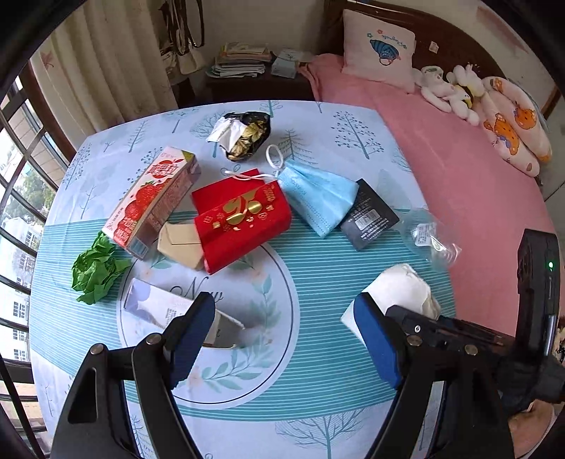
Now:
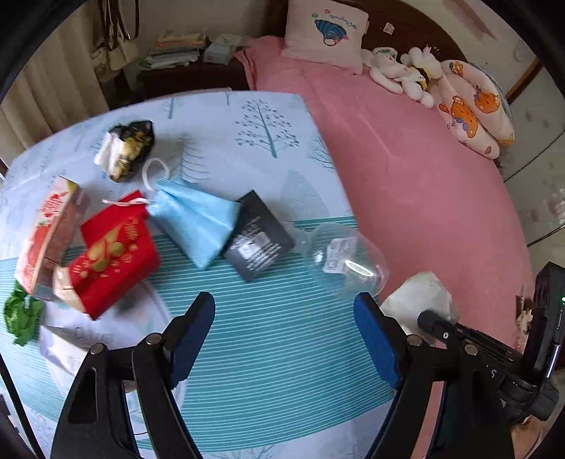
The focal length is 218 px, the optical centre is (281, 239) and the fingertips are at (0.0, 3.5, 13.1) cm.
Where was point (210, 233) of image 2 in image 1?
[333, 206]
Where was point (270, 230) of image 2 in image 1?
[379, 208]
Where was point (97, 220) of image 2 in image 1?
[213, 188]
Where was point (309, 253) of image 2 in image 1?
[407, 230]
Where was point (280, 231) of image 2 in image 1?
[387, 210]
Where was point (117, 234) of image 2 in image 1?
[254, 195]
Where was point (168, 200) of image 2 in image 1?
[293, 177]
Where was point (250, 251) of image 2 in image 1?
[364, 223]
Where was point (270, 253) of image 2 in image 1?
[380, 225]
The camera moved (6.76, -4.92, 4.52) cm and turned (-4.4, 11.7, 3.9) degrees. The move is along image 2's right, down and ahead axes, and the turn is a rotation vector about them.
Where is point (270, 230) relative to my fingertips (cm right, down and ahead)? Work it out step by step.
Same point in image 1: (379, 208)
Lens distortion: too large to triangulate
Depth ≈ 18.8 cm
Right of the camera = (x - centre x) · depth / focal length = (270 - 281) · 18.8 / 218 = -0.9 cm
Down from the camera = (y - centre y) · depth / focal length = (230 - 239) · 18.8 / 218 = -0.8 cm
From the fingertips = (right, down, depth) - fingertips = (-0.9, -0.8, 18.8) - (0.0, 3.5, 13.1) = (-0.9, -4.3, 5.7) cm
Between the fingers? no
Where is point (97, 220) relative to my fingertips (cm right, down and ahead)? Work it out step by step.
Same point in image 1: (213, 188)
Lens distortion: too large to triangulate
Depth ≈ 17.3 cm
Right of the camera ≈ -20.1 cm
Down from the camera ≈ -2.0 cm
From the fingertips = (right, down, depth) - fingertips = (-20.1, -2.0, 17.3) - (0.0, 3.5, 13.1) = (-20.1, -5.5, 4.2) cm
Between the fingers? no
